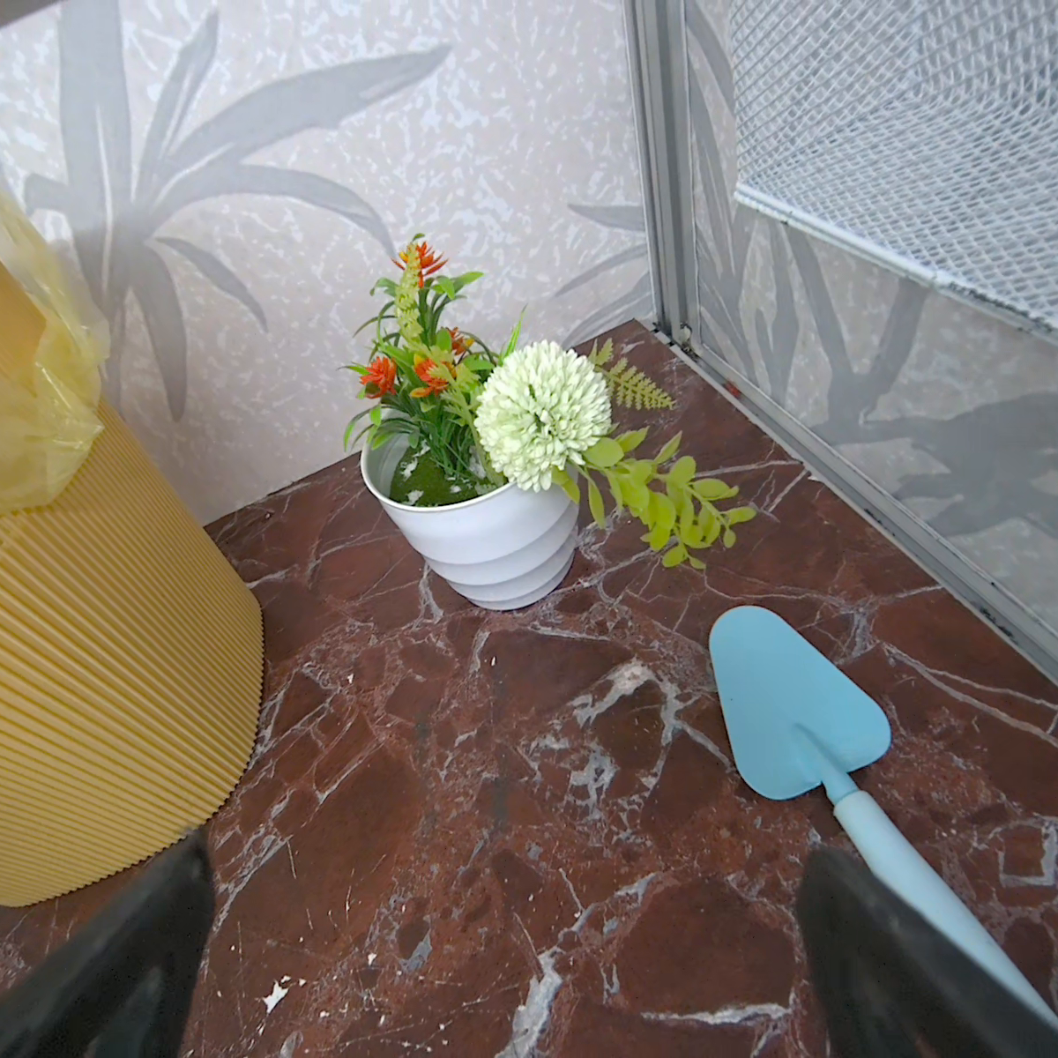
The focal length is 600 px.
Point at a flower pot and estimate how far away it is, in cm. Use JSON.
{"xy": [498, 545], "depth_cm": 33.7}
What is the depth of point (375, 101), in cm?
44.4
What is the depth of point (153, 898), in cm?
8.0
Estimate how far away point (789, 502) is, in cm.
39.2
